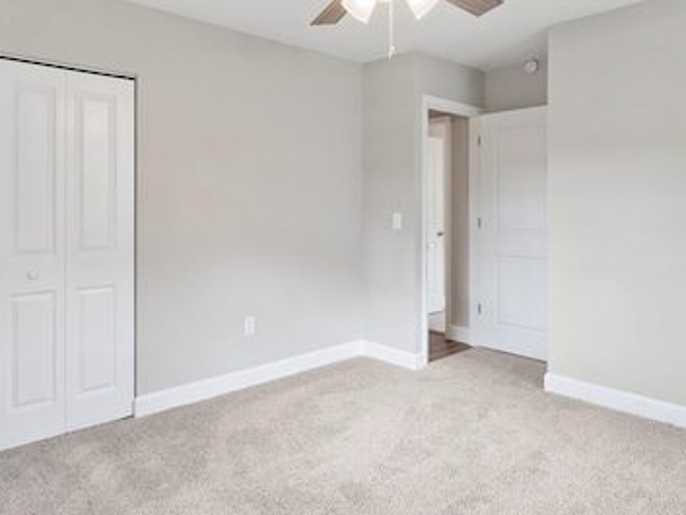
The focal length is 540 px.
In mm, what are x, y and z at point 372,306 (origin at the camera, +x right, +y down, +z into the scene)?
(223, 377, 4451)

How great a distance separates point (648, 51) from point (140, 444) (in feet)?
11.6

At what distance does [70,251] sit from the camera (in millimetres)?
2892

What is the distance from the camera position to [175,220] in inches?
130

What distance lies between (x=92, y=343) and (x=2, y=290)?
1.81 ft

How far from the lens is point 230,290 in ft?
11.9

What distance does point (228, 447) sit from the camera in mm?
2842

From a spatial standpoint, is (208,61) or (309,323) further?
(309,323)

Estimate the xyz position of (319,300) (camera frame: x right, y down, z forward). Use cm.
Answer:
(-19, 31, 420)

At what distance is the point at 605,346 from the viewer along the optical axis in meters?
3.45

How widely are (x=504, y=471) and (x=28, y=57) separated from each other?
3094mm

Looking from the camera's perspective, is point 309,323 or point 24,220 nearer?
point 24,220

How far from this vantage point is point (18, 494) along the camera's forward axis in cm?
236

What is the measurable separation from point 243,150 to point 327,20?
1.43 meters

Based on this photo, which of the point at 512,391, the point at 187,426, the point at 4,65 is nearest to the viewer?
the point at 4,65

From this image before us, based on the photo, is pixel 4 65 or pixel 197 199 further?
pixel 197 199

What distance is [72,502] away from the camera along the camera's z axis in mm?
2315

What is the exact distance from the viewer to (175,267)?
132 inches

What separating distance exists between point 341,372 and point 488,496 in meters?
1.78

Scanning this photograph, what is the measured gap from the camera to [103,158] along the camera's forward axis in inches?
116

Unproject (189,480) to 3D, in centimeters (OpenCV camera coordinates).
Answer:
(-70, 99, 251)

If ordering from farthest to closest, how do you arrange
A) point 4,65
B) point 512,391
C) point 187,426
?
1. point 512,391
2. point 187,426
3. point 4,65

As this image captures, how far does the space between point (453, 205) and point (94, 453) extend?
357cm
